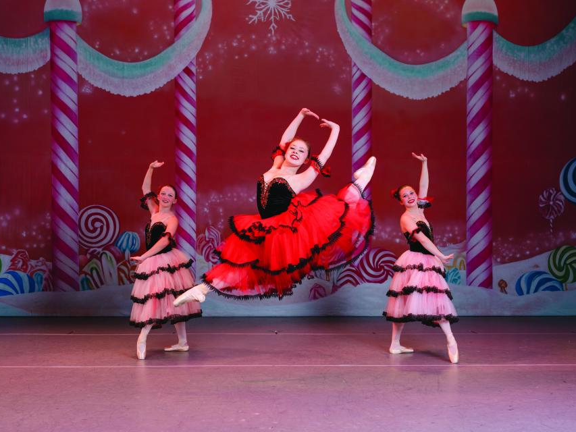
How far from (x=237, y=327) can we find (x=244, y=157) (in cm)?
186

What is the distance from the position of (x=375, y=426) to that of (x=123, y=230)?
4423 mm

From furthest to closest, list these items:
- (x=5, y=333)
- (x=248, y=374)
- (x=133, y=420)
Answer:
(x=5, y=333)
(x=248, y=374)
(x=133, y=420)

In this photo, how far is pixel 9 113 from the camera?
23.0 ft

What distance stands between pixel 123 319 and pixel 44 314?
36.8 inches

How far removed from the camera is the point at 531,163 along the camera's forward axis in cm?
704

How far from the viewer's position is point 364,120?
7.01 meters

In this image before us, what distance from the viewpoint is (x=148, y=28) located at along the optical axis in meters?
6.99

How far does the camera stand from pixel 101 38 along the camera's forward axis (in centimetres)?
700

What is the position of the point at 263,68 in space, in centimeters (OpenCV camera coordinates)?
(-28, -164, 704)

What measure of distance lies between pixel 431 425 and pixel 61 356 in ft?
10.2

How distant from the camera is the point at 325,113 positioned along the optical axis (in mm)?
7018

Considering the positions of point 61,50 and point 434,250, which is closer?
point 434,250

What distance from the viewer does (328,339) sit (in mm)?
5788

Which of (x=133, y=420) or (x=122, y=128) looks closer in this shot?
(x=133, y=420)

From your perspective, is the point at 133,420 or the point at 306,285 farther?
the point at 306,285

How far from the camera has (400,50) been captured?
23.0ft

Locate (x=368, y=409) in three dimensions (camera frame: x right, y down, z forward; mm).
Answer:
(456, 1099, 3595)

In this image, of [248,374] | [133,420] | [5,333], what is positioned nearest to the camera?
[133,420]

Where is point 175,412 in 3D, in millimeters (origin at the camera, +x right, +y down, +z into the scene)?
(-624, 1095, 3539)

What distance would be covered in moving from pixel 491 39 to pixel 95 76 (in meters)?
4.39

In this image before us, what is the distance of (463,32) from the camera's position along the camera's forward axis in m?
7.03

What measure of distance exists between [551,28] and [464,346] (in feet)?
12.8
